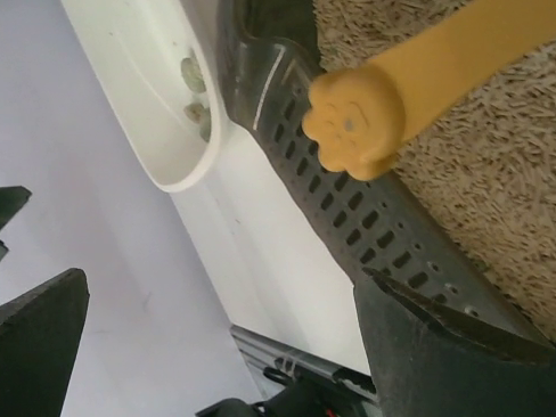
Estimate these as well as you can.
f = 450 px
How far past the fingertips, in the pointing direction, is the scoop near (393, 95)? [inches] Approx. 1.3 in
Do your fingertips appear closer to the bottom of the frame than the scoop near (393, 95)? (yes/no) Yes
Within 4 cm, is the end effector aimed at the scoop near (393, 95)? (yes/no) No
